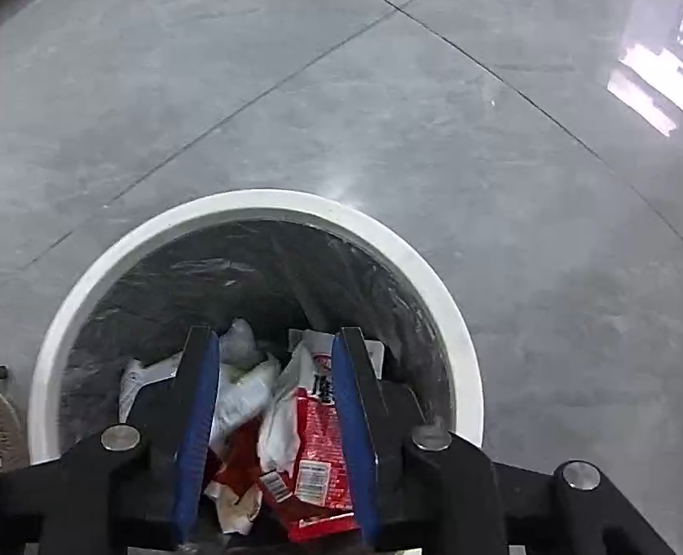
Calculate the distance from the spot at (x=128, y=68) to the spot at (x=504, y=162). Measure in cm. Just the number. -> 61.7
Depth-wise, the red packet near (x=317, y=464) or the spot at (x=127, y=118): which comes first? -> red packet near (x=317, y=464)
Does the gap between the lens and the spot at (x=118, y=206) exceed 90 centimeters? Answer yes or no. -> No
what is distance of the white wrappers near (x=244, y=394) to the camera
Measure in cm. Just the number. -> 35.7
Based on this photo, what's the distance between the red packet near (x=317, y=464) and the spot at (x=127, y=118)? Measure in cm. Just the number. -> 60.3
The spot at (x=680, y=346) is how far from the camera? Measure in cm. Just the number. -> 44.6
Do you think the spot at (x=128, y=68) or the spot at (x=678, y=94) is closer to the camera? -> spot at (x=678, y=94)
